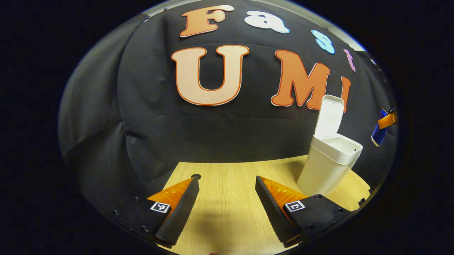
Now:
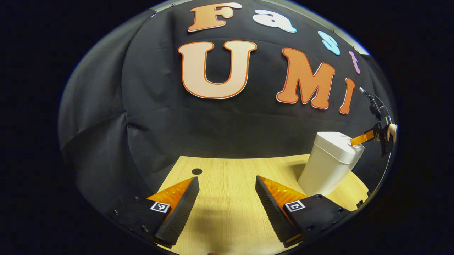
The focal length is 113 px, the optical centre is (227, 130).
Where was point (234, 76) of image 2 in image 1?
[228, 82]
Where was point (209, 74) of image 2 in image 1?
[203, 80]
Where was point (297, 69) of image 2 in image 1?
[290, 72]
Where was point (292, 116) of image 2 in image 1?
[288, 119]
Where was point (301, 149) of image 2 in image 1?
[298, 151]
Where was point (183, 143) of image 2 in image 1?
[181, 150]
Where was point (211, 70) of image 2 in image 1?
[205, 76]
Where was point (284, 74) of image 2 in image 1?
[278, 77]
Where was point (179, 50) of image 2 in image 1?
[172, 57]
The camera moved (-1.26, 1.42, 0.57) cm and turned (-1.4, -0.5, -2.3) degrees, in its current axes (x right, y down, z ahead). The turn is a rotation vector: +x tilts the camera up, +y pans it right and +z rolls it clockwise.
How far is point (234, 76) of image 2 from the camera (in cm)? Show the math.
In image 1: (228, 82)
Lens distortion: too large to triangulate
Estimated depth ≈ 39.1 cm
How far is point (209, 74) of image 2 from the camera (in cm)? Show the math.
In image 1: (203, 80)
Lens distortion: too large to triangulate
Estimated depth ≈ 39.0 cm
